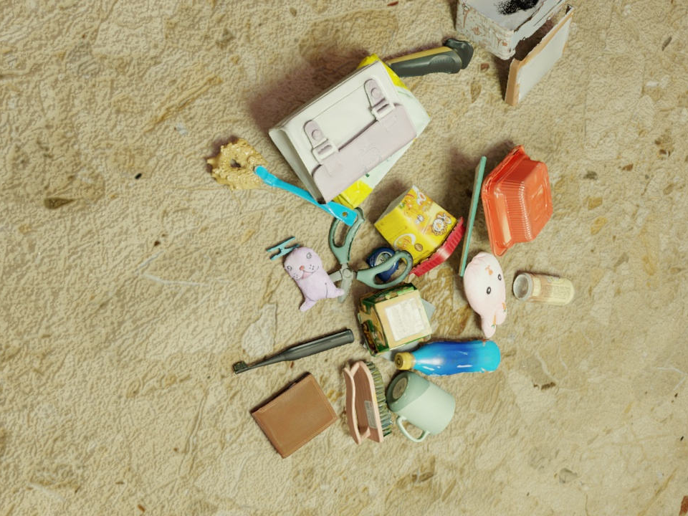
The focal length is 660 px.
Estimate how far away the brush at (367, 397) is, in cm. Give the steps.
Edges: (363, 360), (373, 441)
Actual size across the line of sight ≈ 14.4 cm
Size in the image = sqrt((373 - 363)^2 + (441 - 360)^2) = 82 px
Depth = focal length * actual size / size in the image = 660 * 14.4 / 82 = 115.9 cm
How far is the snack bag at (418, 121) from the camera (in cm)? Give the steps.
Edges: (377, 55), (350, 208)
Actual size across the line of sight ≈ 26.4 cm
Size in the image = sqrt((377 - 350)^2 + (208 - 55)^2) = 155 px
Depth = focal length * actual size / size in the image = 660 * 26.4 / 155 = 112.4 cm
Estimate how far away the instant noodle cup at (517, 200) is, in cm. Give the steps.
Edges: (516, 146), (516, 243)
Actual size across the line of sight ≈ 18.2 cm
Size in the image = 243 - 146 = 97 px
Depth = focal length * actual size / size in the image = 660 * 18.2 / 97 = 123.8 cm
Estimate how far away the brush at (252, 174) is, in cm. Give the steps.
Edges: (221, 146), (349, 226)
Actual size across the line of sight ≈ 24.5 cm
Size in the image = sqrt((349 - 221)^2 + (226 - 146)^2) = 151 px
Depth = focal length * actual size / size in the image = 660 * 24.5 / 151 = 107.1 cm
